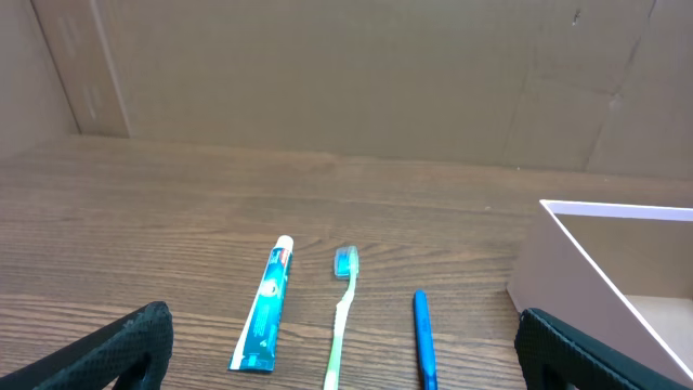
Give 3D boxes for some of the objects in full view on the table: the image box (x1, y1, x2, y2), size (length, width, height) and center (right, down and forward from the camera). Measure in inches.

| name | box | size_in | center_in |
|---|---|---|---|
| blue toothpaste tube | [228, 235, 293, 372] | [5.2, 1.2, 0.8] | [-2.6, 3.6, 12.3] |

